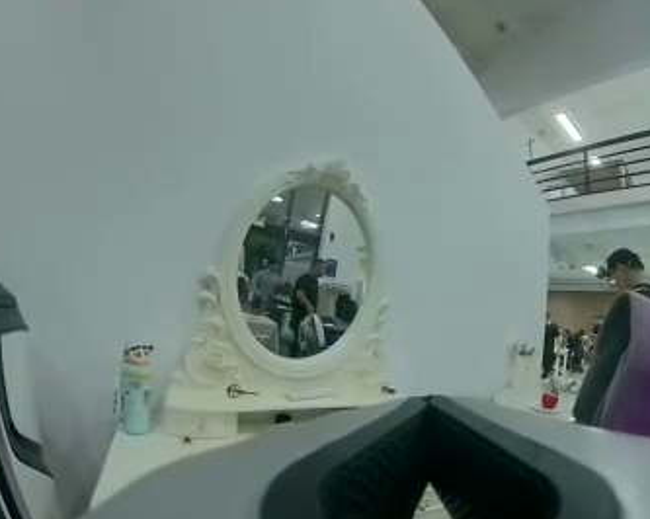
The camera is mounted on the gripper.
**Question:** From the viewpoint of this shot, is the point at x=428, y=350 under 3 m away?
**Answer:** Yes

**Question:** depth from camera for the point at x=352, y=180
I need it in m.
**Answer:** About 1.029 m

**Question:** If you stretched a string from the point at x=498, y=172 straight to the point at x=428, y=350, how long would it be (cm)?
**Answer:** About 111.9 cm

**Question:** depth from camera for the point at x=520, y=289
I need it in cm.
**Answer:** About 151.2 cm

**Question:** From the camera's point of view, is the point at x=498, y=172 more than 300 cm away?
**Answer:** No

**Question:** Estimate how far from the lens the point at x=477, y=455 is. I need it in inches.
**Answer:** About 2.8 in

